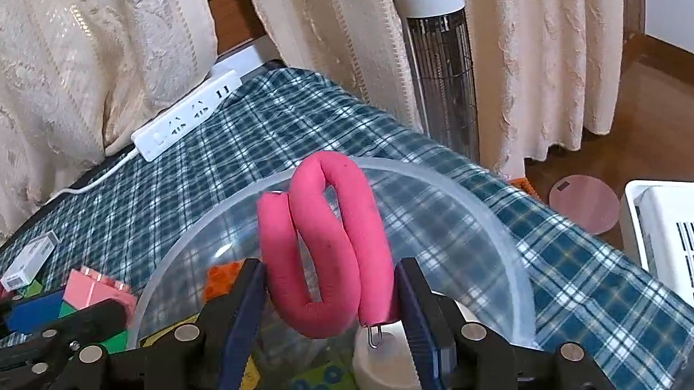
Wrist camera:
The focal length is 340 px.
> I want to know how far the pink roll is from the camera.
~11.2 cm
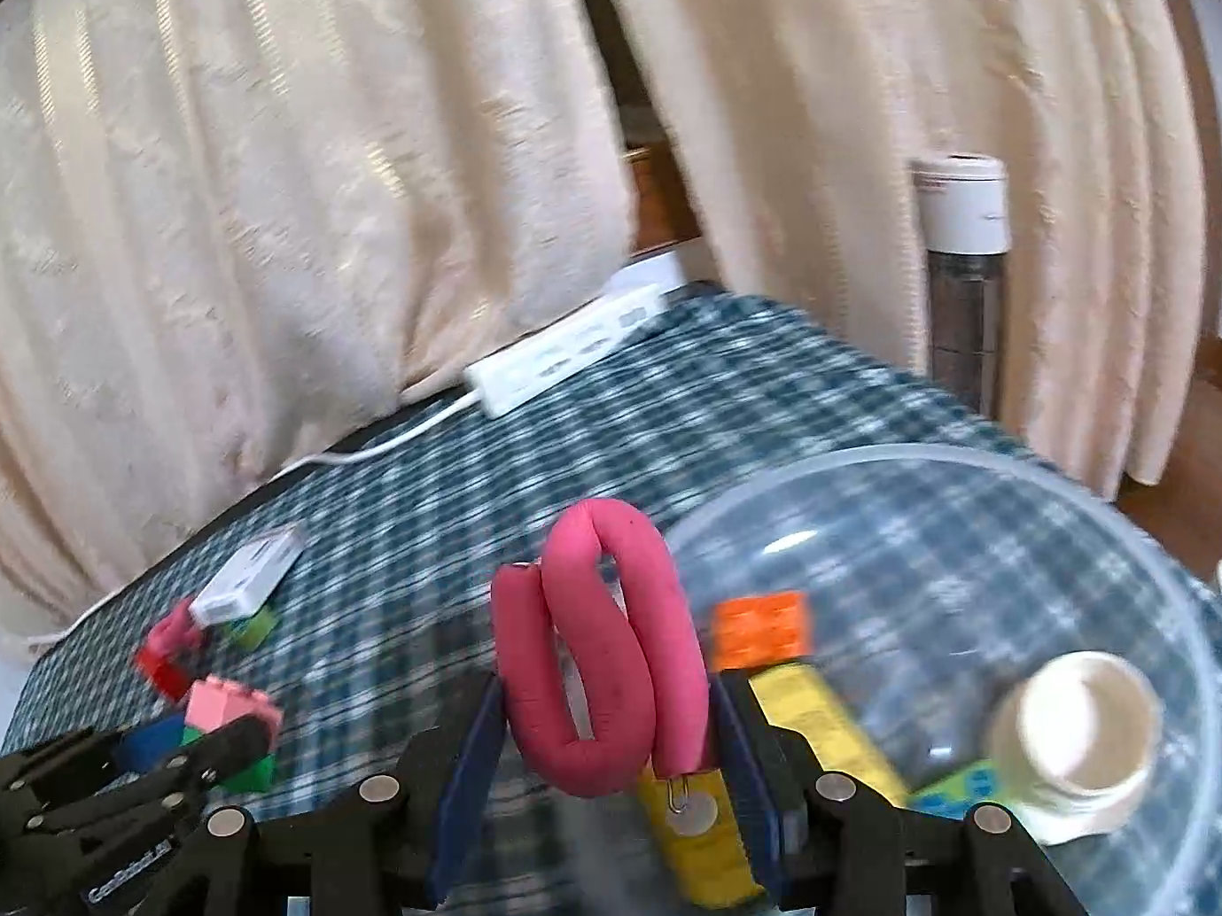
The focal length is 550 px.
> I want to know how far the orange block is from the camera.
~18.5 cm
